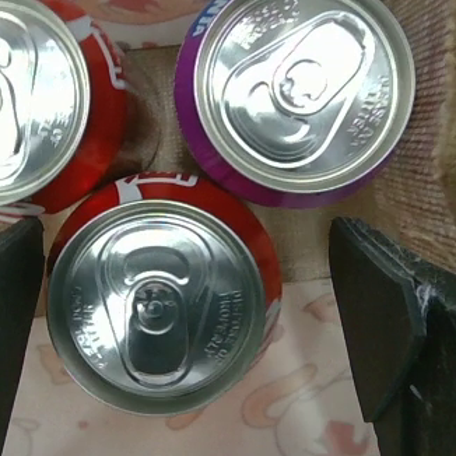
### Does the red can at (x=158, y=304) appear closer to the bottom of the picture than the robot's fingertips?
Yes.

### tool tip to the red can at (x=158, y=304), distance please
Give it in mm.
Around 24 mm to the red can at (x=158, y=304).

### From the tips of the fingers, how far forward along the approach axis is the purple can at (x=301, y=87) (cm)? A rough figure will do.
2 cm or so.

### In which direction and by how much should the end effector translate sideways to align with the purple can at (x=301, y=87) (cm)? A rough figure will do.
3 cm right, roughly.

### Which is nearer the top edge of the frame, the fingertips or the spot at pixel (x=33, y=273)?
The fingertips are closer to the top edge than the spot at pixel (x=33, y=273).

